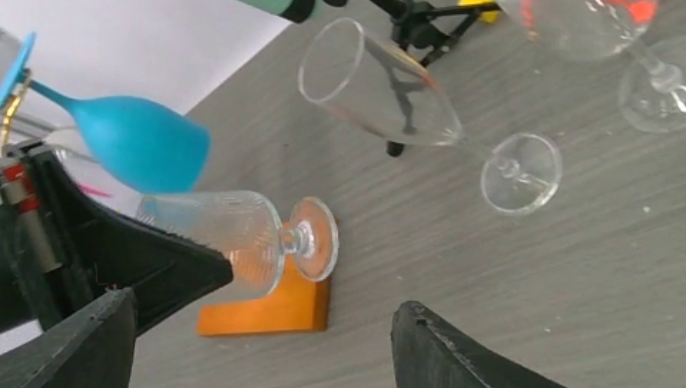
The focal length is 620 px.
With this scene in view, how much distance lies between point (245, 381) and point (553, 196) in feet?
1.263

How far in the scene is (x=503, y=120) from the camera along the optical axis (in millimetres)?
537

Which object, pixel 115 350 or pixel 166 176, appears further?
pixel 166 176

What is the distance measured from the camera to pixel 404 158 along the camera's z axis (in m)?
0.604

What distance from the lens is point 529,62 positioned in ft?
1.763

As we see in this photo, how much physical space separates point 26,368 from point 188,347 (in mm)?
723

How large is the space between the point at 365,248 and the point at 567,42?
0.296m

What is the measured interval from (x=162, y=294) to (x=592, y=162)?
32.3 centimetres

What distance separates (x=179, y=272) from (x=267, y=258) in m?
0.062

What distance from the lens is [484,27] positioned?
58.4cm

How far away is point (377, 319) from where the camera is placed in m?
0.563

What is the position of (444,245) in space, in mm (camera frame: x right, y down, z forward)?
(85, 45, 538)

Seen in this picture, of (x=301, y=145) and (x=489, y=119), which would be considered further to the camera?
(x=301, y=145)

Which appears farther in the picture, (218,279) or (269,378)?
(269,378)

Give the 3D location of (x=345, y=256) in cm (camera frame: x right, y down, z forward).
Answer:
(0.1, 6.3, 62.0)

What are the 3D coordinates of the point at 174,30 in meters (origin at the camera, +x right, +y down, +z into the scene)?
(-0.236, -0.226, 0.858)

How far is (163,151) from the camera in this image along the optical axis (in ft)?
1.685

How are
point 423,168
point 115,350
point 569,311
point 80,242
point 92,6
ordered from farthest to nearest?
point 92,6 > point 423,168 > point 569,311 > point 80,242 > point 115,350

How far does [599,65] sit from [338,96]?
23.4 cm

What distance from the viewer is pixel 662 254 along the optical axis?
0.414 m

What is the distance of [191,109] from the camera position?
3.316ft

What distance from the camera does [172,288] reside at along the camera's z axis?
1.014 ft

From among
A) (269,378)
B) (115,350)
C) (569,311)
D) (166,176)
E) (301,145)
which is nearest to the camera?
(115,350)
